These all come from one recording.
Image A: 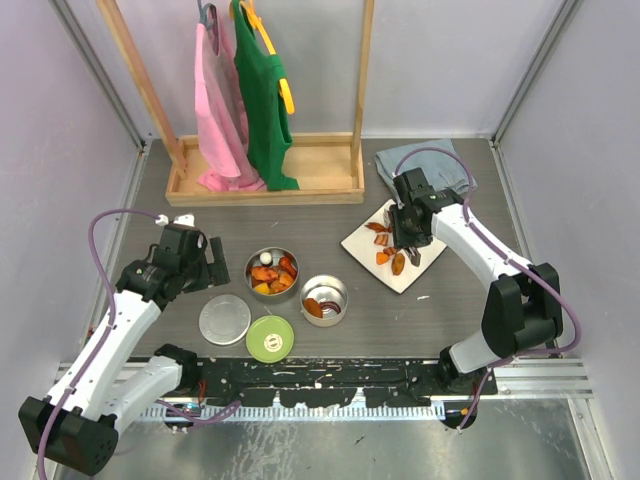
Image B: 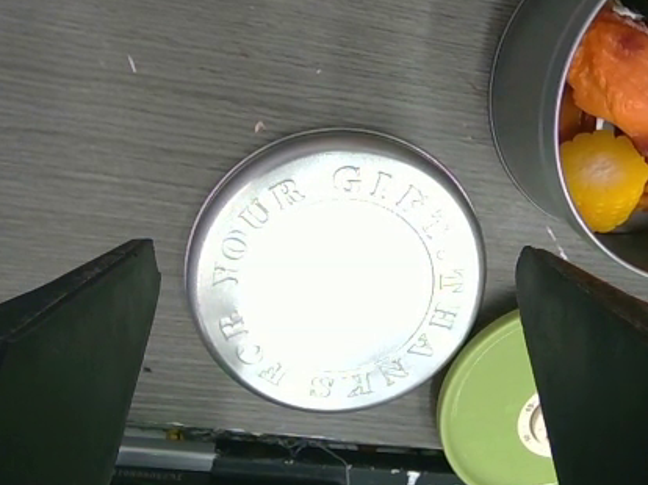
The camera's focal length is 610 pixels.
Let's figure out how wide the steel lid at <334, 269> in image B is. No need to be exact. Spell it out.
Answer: Thirteen centimetres.
